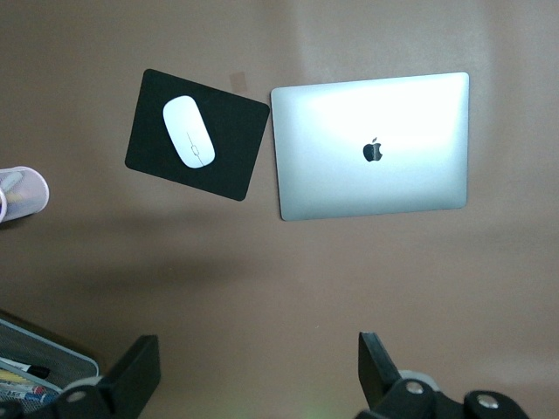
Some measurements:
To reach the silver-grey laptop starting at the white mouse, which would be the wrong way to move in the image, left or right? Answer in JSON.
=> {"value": "left"}
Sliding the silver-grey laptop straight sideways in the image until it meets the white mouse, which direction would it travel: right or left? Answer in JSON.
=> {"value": "left"}
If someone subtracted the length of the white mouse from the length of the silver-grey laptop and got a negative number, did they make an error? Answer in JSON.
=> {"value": "yes"}
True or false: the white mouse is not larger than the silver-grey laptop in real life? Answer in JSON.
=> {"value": "true"}
